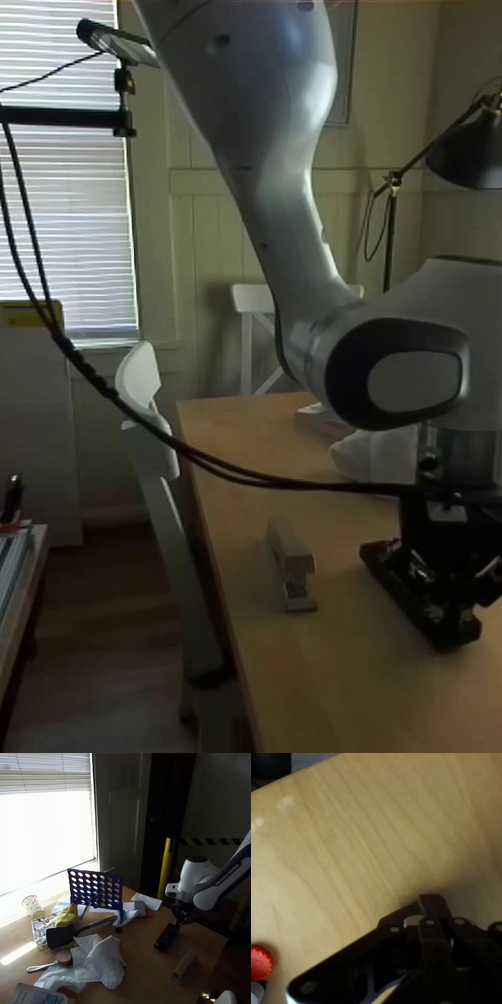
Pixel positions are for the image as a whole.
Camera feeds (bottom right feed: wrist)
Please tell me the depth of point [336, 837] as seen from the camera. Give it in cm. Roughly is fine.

Roughly 19 cm.

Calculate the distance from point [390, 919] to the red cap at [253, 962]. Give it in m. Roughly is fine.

~0.13 m

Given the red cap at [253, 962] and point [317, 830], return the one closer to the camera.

Point [317, 830] sits closer.

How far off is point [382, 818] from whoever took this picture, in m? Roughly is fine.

I'd say 0.18 m.

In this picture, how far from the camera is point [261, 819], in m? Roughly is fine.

About 0.19 m from the camera.

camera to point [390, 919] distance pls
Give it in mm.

About 181 mm from the camera.

